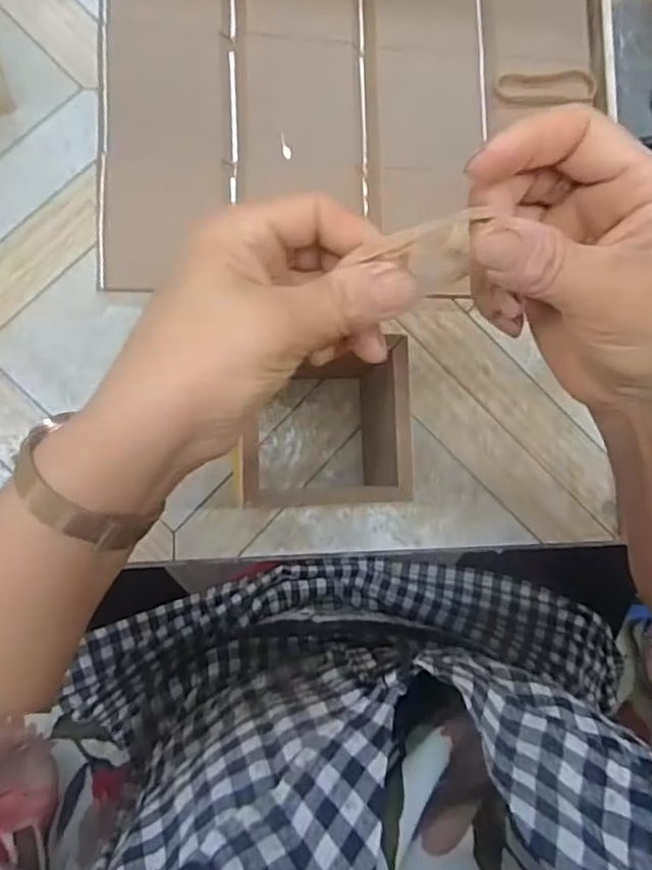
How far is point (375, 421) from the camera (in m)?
0.323
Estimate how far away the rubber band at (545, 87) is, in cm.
44.8
